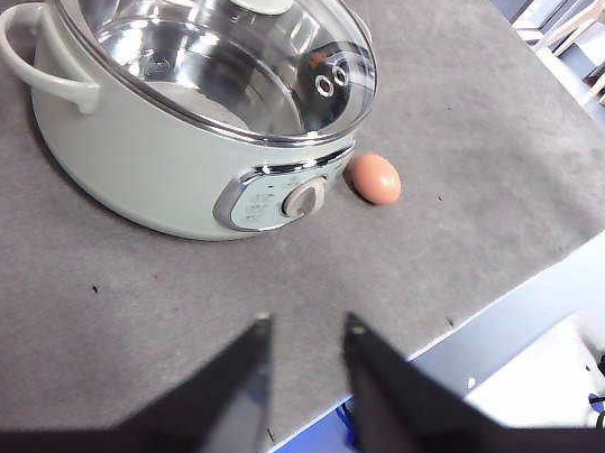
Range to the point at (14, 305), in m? Approximately 0.328 metres.
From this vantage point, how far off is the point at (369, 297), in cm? That's 46.1 centimetres.
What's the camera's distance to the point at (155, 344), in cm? Roughly 35.3 centimetres from the viewpoint.
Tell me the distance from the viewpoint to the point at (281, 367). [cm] 38.4 centimetres or so.
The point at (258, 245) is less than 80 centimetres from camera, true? Yes
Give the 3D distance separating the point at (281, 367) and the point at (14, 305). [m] Somewhere around 0.185 metres.
